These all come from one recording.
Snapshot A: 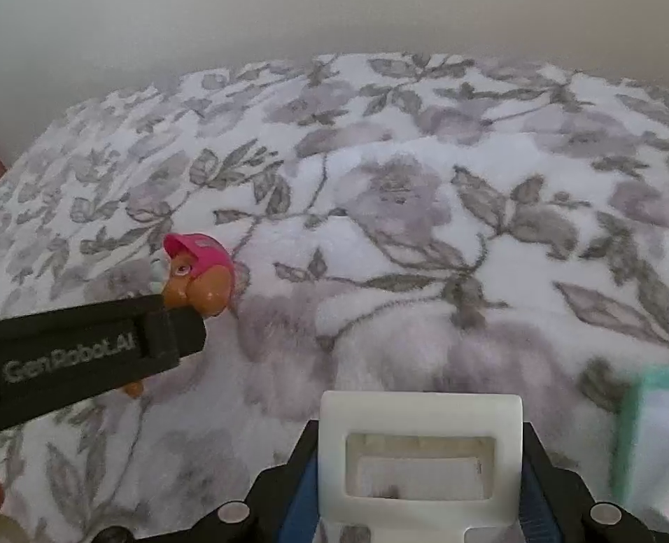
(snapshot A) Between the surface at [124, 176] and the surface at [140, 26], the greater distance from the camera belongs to the surface at [140, 26].
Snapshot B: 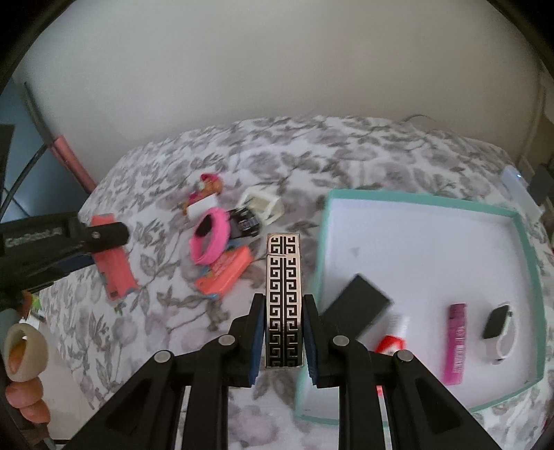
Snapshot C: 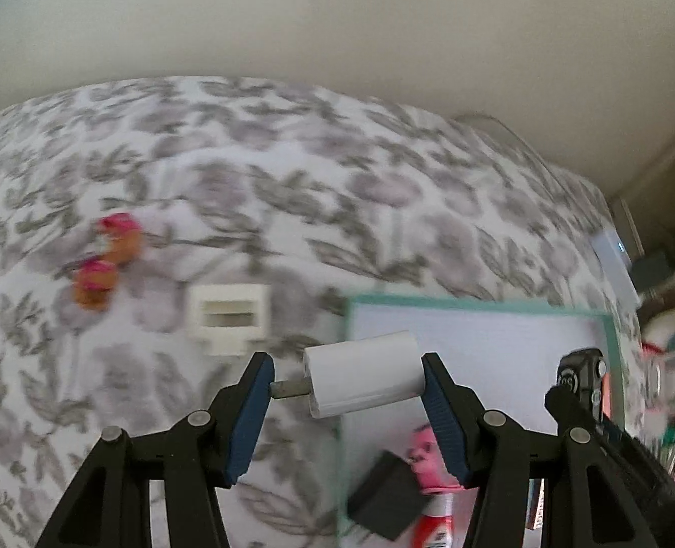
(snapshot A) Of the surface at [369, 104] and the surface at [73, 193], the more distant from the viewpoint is the surface at [73, 193].
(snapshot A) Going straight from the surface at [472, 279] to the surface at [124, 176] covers 33 centimetres.
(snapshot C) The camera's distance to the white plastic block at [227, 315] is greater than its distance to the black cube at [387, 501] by 4 centimetres.
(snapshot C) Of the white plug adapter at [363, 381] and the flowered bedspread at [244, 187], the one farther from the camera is the flowered bedspread.
